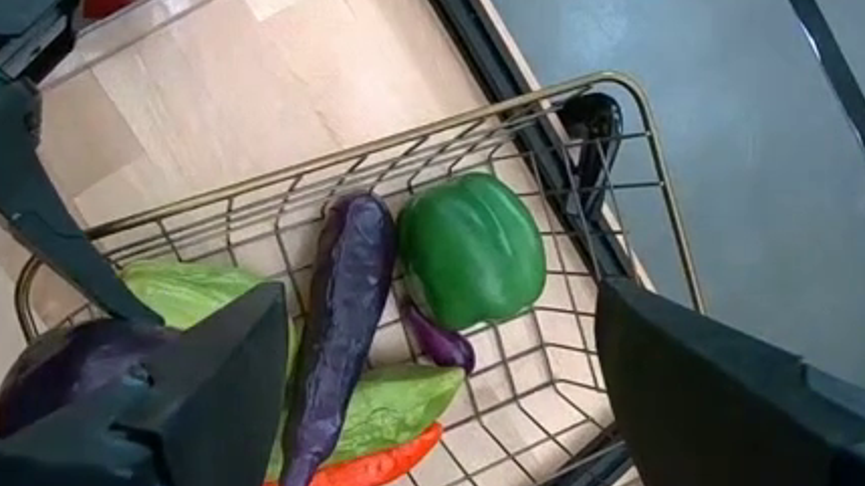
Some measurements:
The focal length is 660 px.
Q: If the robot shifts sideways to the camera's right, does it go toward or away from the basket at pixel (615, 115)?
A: toward
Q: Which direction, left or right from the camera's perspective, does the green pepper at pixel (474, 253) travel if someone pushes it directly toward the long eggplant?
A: left
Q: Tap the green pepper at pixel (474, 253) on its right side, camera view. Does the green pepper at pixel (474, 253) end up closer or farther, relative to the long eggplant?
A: closer
